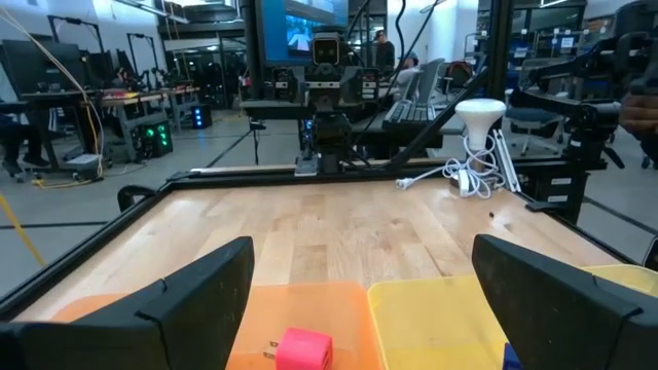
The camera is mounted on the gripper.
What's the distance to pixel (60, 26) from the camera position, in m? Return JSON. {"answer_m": 4.30}
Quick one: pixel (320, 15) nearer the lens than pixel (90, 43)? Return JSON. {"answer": true}
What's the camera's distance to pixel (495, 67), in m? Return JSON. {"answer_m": 0.68}
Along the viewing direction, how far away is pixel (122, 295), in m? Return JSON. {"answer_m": 0.30}
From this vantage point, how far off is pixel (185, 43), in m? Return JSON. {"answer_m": 5.31}
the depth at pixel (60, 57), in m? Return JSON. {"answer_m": 3.85}
